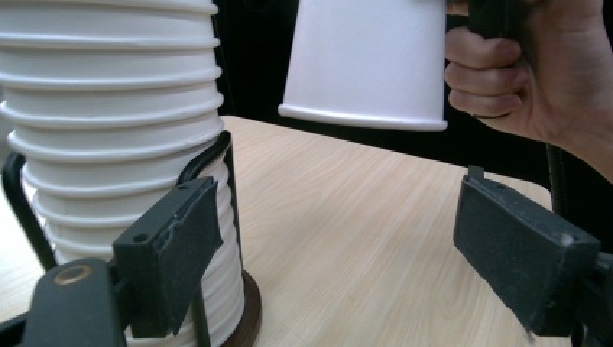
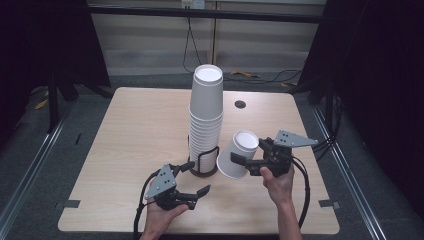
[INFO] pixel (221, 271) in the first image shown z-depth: 172 mm
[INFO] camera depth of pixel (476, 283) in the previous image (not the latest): 254 mm
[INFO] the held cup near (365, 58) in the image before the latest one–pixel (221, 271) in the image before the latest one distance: 130 mm
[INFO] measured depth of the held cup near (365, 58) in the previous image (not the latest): 132 mm
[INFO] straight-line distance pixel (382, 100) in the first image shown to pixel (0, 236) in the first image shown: 364 mm
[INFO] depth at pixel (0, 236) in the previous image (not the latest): 290 mm
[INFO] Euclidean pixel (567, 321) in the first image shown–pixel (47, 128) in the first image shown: 161 mm
